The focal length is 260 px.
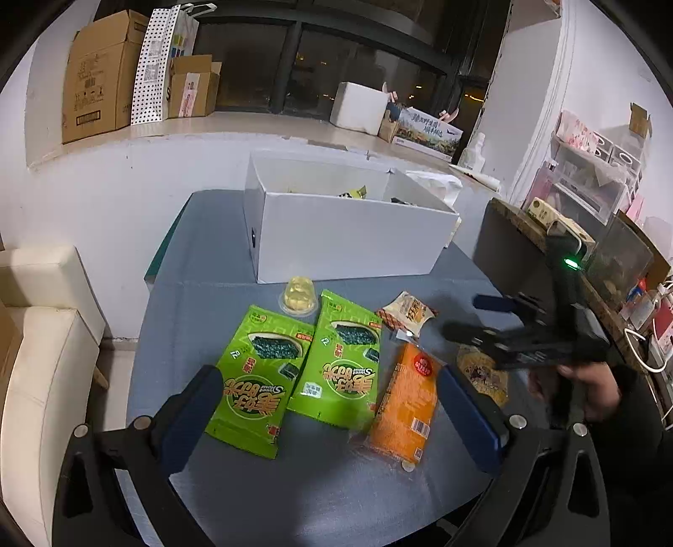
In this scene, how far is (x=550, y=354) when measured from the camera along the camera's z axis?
0.144 meters

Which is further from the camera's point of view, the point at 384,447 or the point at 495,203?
the point at 495,203

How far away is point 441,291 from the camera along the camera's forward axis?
392mm

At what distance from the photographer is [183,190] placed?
0.461 meters

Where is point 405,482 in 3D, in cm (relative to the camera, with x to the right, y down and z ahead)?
(6.3, 16.4, 17.2)

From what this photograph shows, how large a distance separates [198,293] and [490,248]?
3.200 feet

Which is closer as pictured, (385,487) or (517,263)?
(385,487)

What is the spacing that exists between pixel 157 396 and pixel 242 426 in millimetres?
84

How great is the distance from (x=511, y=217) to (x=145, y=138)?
3.156ft

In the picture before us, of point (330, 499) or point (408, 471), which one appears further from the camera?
point (408, 471)

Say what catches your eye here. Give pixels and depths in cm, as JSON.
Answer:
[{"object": "beige pack", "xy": [407, 314], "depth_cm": 30.7}, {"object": "grey-blue table", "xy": [316, 484], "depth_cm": 16.0}, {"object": "jelly cup", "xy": [298, 297], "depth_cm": 28.1}]

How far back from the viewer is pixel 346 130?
775 mm

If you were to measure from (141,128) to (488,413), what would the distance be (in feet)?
2.584

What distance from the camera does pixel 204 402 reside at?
83 millimetres

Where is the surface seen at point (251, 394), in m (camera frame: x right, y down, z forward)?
(-0.065, 0.083, 0.192)

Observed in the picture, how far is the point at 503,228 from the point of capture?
0.799 m

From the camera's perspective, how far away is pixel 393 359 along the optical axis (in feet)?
0.888

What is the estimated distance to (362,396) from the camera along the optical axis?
217mm
